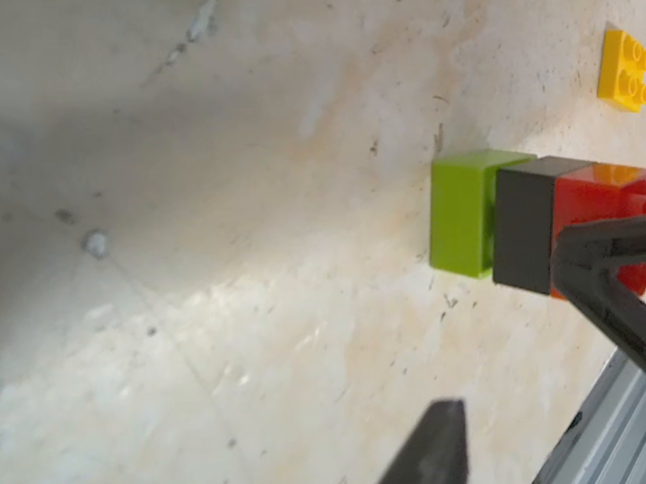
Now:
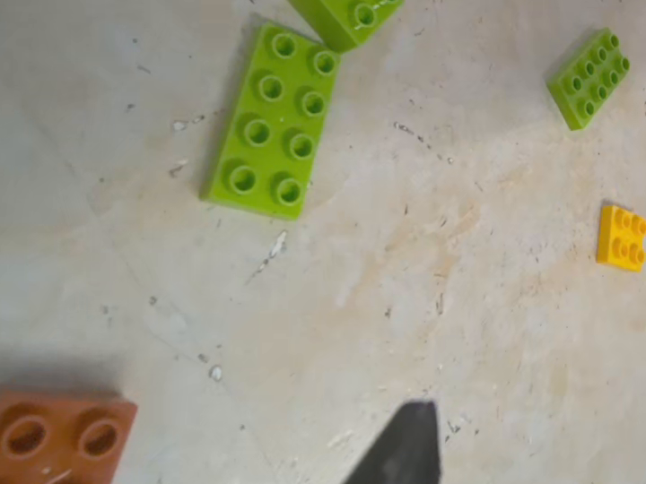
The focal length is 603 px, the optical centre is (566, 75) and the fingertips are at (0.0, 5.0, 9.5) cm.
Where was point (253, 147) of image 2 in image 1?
out of view
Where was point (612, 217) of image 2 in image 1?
[621, 44]
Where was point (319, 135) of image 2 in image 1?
out of view
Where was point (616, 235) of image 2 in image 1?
[624, 67]
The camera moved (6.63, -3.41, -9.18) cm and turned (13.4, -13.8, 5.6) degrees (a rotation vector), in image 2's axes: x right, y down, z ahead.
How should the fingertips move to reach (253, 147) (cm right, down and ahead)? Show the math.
Same point in image 1: out of view, so can't triangulate
Depth ≈ 21.5 cm
Right of the camera ≈ -11.2 cm
Down from the camera ≈ 2.4 cm
From the fingertips = (right, down, depth) - fingertips = (-11.2, 2.4, 21.5) - (0.0, 5.0, 9.5) = (-11.2, -2.6, 12.0) cm
If I closed now, would that point be between the fingertips? no
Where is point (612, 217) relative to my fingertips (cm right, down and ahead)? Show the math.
Same point in image 1: (621, 44)
Lens distortion: small
With the camera's turn undone = (621, 44) rotated by (-13.4, 13.8, -5.6) degrees = (780, 176)
Disparity in x = 780 - 612 = 168 px
Pixels from centre = 780 - 566 = 214 px
Depth = (focal length × move right - pixels from centre × move ahead) / disparity = (603 × 6.63 - 214 × (-9.18)) / 168 = (3997.89 - (-1964.52)) / 168 = 5962.41 / 168 = 35.5 cm
Right of the camera ≈ 2.7 cm
Down from the camera ≈ 7.8 cm
From the fingertips = (right, down, depth) - fingertips = (2.7, 7.8, 35.5) - (0.0, 5.0, 9.5) = (2.7, 2.8, 26.0) cm
If I closed now, would that point be between the fingertips? no
